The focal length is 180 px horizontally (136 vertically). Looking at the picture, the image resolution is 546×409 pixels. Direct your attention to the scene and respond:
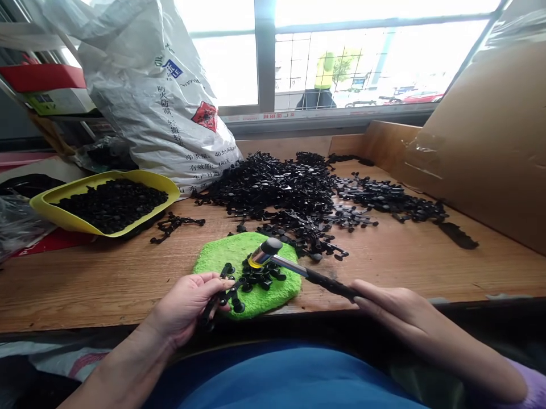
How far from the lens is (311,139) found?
87.6 centimetres

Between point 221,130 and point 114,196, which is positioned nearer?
point 114,196

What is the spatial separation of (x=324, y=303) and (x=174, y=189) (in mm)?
483

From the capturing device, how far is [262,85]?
684mm

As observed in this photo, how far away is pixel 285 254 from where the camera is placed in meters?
0.33

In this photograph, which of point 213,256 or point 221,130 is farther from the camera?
point 221,130

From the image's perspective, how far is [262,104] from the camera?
73.1 centimetres

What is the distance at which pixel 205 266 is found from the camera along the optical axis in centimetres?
30.3

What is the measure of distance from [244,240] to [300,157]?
1.876 ft

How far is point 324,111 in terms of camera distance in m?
0.78

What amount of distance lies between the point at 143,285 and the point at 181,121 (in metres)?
0.51

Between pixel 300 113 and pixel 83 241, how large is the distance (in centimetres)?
93.6

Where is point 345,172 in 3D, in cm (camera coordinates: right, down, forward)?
(28.0, -16.5, 74.4)

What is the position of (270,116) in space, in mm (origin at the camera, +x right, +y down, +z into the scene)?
(-13, -490, 761)

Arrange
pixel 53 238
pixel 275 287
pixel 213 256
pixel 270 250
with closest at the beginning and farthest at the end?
pixel 270 250, pixel 275 287, pixel 213 256, pixel 53 238

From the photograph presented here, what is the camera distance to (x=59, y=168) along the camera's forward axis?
0.52 metres

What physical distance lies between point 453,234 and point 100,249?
0.78 meters

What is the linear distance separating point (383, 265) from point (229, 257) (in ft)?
0.93

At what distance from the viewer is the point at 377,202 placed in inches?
20.09

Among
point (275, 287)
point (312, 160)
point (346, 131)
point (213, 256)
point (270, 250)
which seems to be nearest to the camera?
point (270, 250)

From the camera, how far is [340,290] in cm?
23.4

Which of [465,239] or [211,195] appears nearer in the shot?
[465,239]

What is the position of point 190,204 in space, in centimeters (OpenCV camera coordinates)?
(-26.0, -0.1, 53.1)
